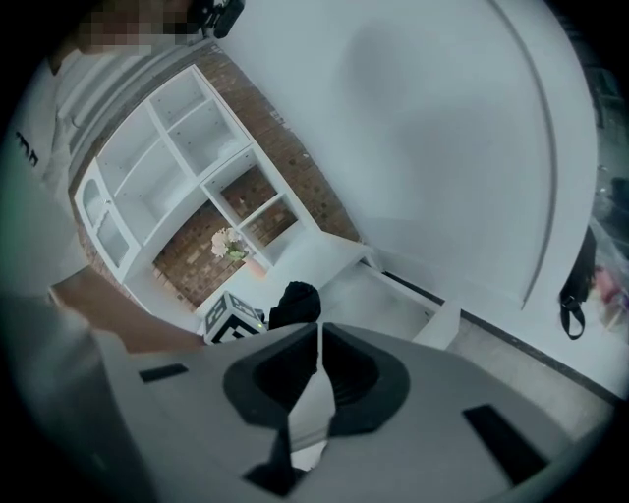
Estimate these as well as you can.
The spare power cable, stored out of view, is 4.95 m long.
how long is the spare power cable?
The spare power cable is 4.95 m long.
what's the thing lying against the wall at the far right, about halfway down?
It looks like a black bag or pouch with a strap loop.
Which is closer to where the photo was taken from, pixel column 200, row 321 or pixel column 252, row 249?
pixel column 252, row 249
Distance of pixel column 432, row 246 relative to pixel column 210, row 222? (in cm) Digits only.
119.5
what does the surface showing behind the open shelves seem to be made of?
It seems to be brick, or a brick-patterned covering.
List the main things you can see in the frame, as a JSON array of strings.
["white shelving unit", "flowers", "cube with black and white markers", "open drawer", "gripper", "person's arm", "white wall", "black strap"]
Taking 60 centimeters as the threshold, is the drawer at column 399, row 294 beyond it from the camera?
No
